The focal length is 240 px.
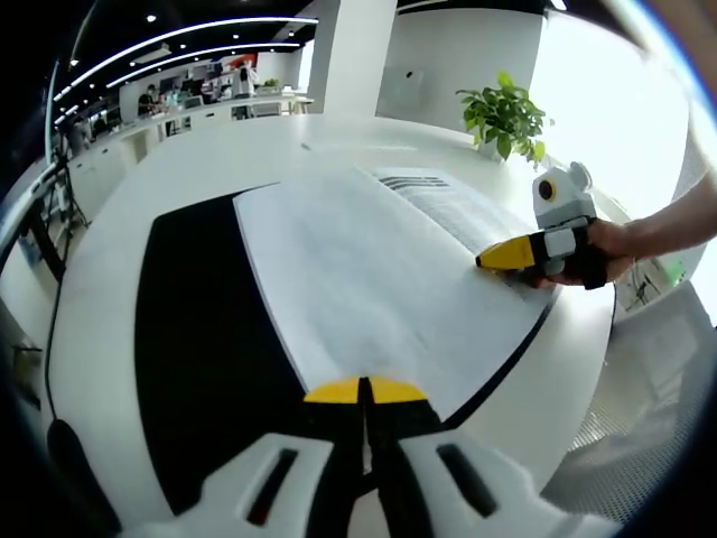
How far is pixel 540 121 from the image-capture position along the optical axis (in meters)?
0.579

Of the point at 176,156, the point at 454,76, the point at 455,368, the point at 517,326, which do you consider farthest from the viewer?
the point at 454,76

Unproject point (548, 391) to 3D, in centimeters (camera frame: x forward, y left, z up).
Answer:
(12.1, -14.2, -9.5)

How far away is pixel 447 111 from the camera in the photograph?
7.586 ft

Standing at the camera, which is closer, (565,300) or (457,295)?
(457,295)

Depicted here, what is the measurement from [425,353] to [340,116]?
1031mm

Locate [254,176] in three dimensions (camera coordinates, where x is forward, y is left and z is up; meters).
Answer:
(0.303, 0.160, 0.136)

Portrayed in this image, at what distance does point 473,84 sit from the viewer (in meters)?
1.876

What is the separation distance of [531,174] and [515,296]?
0.969 metres

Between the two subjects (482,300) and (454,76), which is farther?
(454,76)

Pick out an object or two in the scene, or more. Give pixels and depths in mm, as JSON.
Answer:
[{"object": "potted plant", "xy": [504, 112], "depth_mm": 584}]

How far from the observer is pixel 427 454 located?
49 mm

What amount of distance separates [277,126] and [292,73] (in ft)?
21.882

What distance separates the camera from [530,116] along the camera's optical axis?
1.843 feet

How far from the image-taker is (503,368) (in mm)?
135

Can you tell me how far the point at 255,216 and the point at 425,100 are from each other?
3.264m

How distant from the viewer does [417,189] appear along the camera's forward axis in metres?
0.304

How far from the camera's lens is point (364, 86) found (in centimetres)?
227.0
